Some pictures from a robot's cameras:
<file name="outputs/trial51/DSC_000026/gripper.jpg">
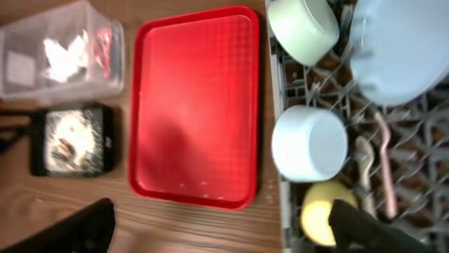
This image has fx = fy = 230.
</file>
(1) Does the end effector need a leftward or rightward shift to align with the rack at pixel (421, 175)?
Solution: Right.
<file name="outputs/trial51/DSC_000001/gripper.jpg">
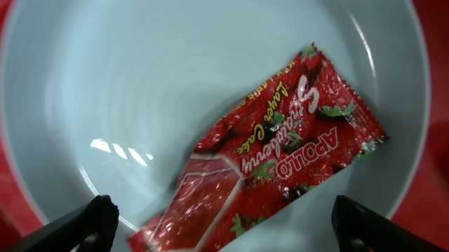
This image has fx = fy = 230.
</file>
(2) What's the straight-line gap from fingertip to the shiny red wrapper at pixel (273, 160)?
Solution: About 3.5 cm.
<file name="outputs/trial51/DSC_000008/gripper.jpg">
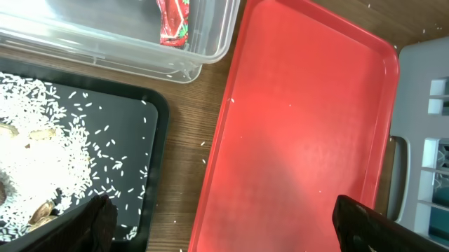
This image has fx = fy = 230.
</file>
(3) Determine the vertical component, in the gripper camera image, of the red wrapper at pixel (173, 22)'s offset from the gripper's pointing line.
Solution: 6.6 cm up.
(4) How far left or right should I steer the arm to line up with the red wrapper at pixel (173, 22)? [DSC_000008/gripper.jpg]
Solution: 5.8 cm to the left.
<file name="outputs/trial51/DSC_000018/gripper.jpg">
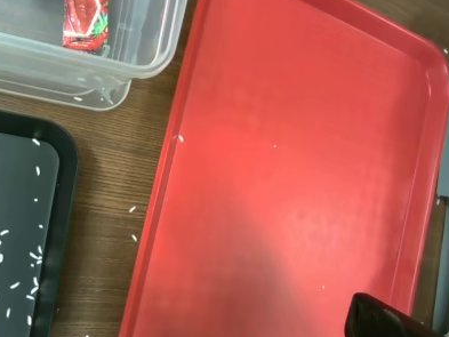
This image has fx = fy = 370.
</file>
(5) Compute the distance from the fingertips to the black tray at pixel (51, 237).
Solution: About 19.2 cm.
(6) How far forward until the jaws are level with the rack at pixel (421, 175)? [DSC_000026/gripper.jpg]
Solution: About 20.8 cm.
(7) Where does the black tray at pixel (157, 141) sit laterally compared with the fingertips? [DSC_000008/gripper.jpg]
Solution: 7.8 cm to the left.
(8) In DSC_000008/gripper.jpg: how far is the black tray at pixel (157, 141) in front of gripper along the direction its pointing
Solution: About 16.3 cm.
